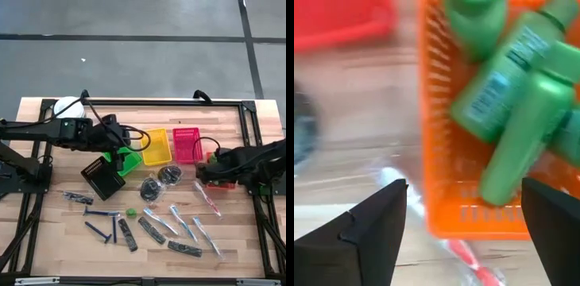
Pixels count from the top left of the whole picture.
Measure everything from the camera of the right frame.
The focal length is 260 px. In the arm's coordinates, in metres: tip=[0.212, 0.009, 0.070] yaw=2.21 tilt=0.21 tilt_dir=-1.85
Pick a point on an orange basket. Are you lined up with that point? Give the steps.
Orange basket: pixel (446, 207)
Where the gripper would land: (472, 148)
Gap right in the picture ≈ -0.014 m
Gap up in the picture ≈ -0.031 m
Picture right, in the arm's axes = (cos(yaw), sin(yaw)) = (cos(2.21), sin(2.21)) = (-0.597, 0.803)
Picture up, in the arm's axes = (-sin(yaw), cos(yaw)) = (-0.803, -0.597)
Move = gap right × picture right + gap up × picture up = -0.014 × (-0.597, 0.803) + (-0.031) × (-0.803, -0.597) = (0.033, 0.007) m
New position = tip + move = (0.212, 0.009) + (0.033, 0.007) = (0.245, 0.016) m
Length of the move = √(0.033² + 0.007²) = 0.034 m
Lined up (within 0.02 m)? 0.034 ≥ 0.02, so no
